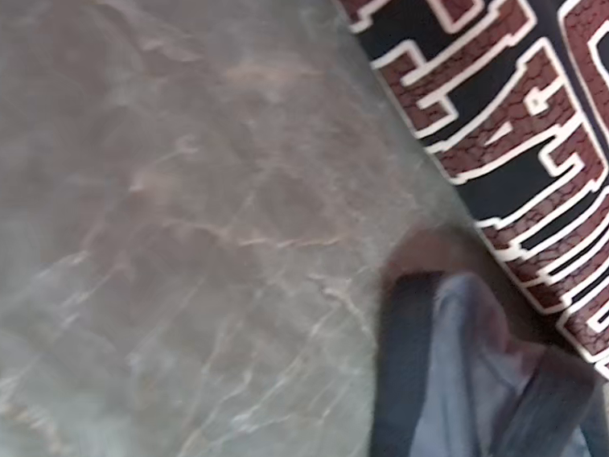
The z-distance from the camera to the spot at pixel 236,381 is 16.9 centimetres.
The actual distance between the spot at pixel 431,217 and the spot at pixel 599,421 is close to 10.5 centimetres.
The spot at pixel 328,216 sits 17.6 centimetres from the camera.
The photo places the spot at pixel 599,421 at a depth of 19.7 centimetres.
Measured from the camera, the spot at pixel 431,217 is 18.8 centimetres away.
